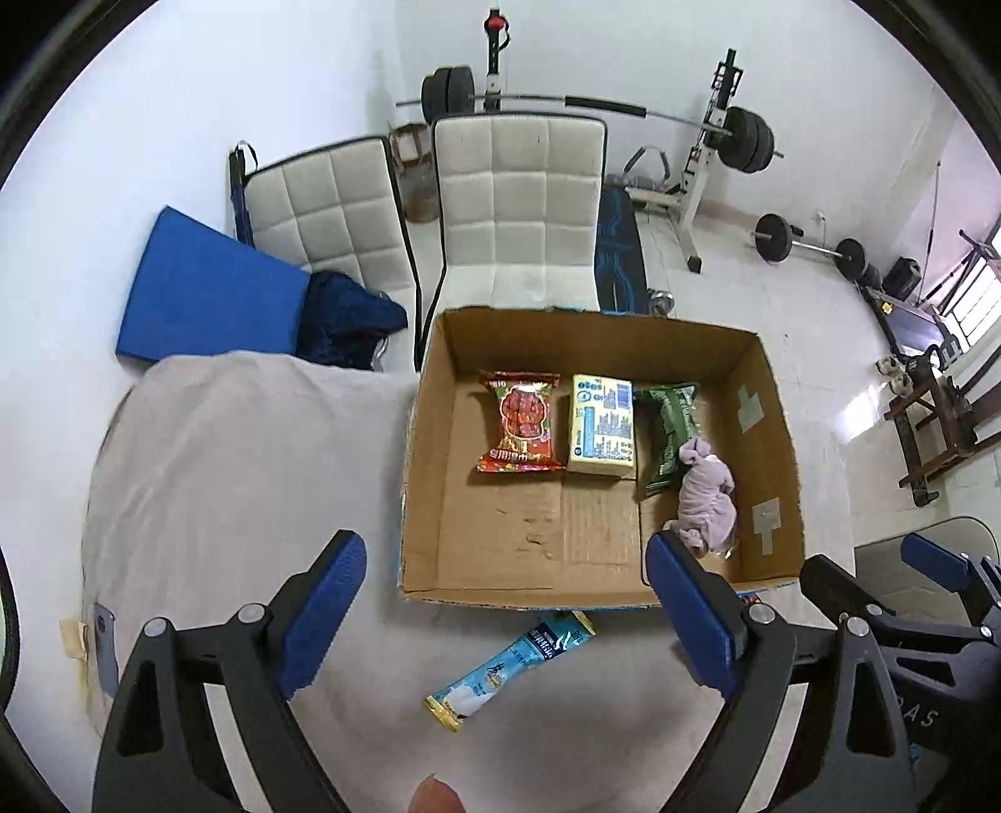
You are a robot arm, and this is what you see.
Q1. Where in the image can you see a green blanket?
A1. I can't answer that: there isn't a green blanket in the photo.

